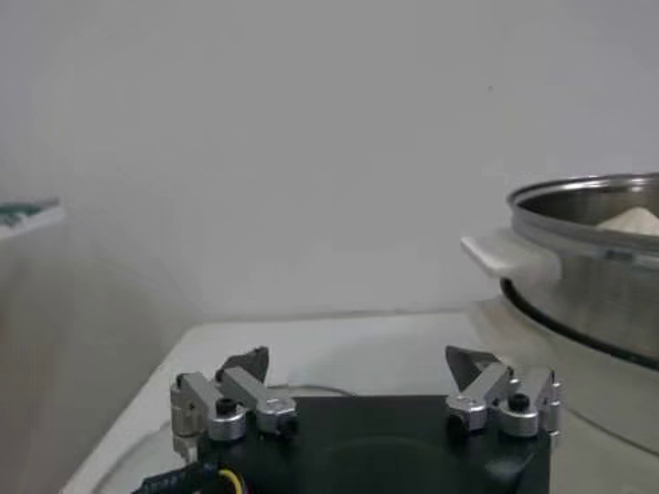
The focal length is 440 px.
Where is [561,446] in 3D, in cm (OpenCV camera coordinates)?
(16.0, 13.7, 29.8)

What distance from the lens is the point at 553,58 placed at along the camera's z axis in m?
0.58

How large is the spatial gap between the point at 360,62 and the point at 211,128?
0.23 meters

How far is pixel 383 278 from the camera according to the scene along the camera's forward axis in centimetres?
67.3

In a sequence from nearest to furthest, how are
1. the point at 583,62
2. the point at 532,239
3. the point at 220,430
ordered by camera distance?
1. the point at 220,430
2. the point at 532,239
3. the point at 583,62

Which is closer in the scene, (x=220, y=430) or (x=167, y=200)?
(x=220, y=430)

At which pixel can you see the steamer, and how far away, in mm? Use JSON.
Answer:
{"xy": [634, 277], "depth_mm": 231}

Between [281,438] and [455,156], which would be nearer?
[281,438]

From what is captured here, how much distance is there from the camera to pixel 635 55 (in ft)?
1.88

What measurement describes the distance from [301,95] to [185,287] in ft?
1.12

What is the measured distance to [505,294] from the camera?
0.35m

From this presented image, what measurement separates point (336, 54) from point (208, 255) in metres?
0.34

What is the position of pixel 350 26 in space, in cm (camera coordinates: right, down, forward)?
(2.9, -29.1, 58.2)

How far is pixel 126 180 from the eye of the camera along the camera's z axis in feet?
2.14

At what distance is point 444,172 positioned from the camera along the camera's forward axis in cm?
62.7

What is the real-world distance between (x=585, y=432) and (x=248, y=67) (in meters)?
0.56

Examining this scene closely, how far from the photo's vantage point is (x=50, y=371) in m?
0.75

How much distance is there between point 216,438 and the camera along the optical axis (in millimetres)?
148
